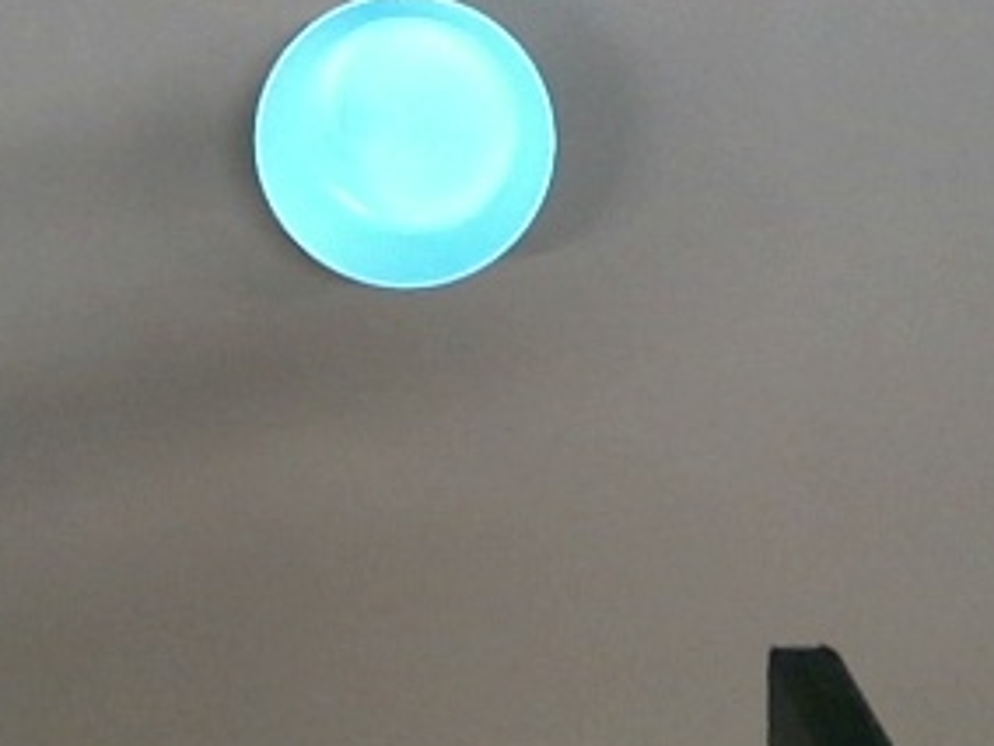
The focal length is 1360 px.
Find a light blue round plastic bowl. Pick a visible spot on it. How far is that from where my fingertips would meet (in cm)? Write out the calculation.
Where the fingertips would meet: at (371, 673), depth ~ 16.4 cm
Light blue round plastic bowl: at (400, 113), depth ~ 58.5 cm
Forward = object depth - fingertip depth = 58.5 - 16.4 = 42.1 cm
Right of the fingertips ~ -1.5 cm
Down from the fingertips ~ -8.8 cm
Distance = sqrt(forward**2 + right**2 + down**2) = sqrt(42.1**2 + (-1.5)**2 + (-8.8)**2) = 43.0 cm
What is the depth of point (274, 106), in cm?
57.3
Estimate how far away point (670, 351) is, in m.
0.606
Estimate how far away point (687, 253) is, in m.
0.596
